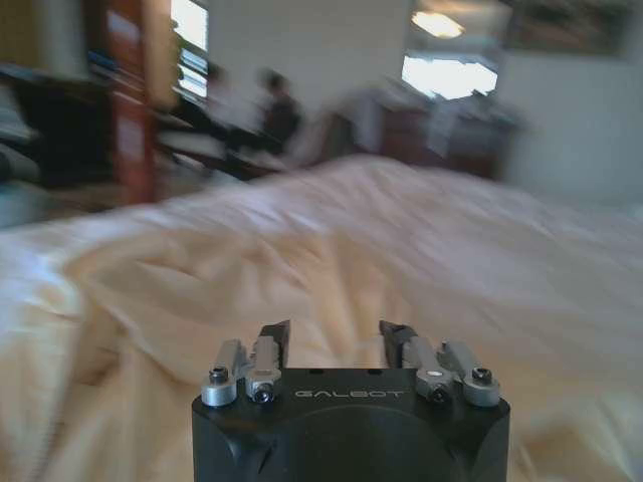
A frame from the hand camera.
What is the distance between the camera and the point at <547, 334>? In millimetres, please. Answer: Somewhere near 481 mm.
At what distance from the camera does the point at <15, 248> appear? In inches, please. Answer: Depth: 21.8 in.
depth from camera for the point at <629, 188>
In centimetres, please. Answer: Roughly 296.6 cm from the viewpoint.
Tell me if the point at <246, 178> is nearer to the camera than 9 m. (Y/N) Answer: Y
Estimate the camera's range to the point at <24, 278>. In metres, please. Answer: Looks like 0.483 m.
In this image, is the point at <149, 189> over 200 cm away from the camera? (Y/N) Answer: N
